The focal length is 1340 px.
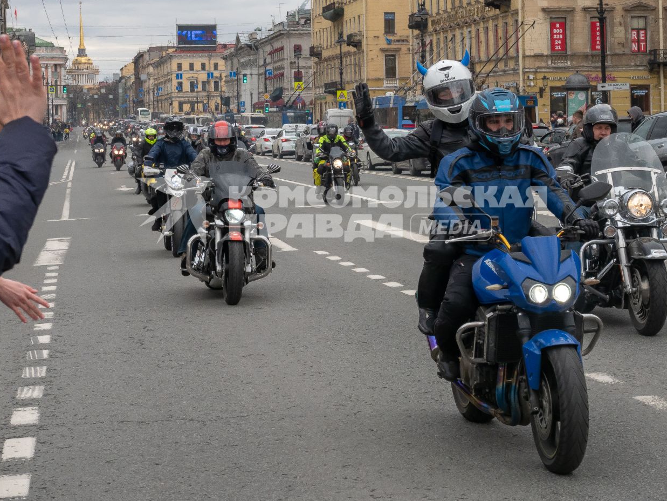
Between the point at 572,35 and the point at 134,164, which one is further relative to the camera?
the point at 572,35

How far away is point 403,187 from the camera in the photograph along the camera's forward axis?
32493 mm

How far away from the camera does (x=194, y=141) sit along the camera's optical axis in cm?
2096

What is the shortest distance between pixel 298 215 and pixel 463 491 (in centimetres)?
1848

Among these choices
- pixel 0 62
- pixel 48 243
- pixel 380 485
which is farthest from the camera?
pixel 48 243

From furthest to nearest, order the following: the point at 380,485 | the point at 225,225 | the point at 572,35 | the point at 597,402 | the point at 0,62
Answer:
the point at 572,35 → the point at 225,225 → the point at 597,402 → the point at 380,485 → the point at 0,62

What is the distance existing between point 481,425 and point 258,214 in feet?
19.1

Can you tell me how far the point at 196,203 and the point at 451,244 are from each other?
265 inches

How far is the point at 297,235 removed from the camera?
19.4 meters

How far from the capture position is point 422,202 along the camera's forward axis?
2608 cm

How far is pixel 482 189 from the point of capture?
610 cm

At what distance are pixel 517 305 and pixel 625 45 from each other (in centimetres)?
6240

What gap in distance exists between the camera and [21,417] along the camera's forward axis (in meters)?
7.15

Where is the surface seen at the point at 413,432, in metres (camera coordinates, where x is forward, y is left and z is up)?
(6.52, -0.39, -0.88)

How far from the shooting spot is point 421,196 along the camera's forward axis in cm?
2808

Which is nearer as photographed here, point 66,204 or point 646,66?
point 66,204

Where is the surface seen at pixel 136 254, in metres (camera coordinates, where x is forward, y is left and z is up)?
(16.96, 2.50, -0.05)

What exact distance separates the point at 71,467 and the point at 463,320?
188cm

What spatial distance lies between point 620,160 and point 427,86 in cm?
311

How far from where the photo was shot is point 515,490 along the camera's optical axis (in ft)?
17.7

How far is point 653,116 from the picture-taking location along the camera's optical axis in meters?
24.5

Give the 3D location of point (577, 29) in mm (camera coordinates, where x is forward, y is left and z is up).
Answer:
(65411, -11978, 10822)

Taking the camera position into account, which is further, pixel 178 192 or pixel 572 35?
pixel 572 35
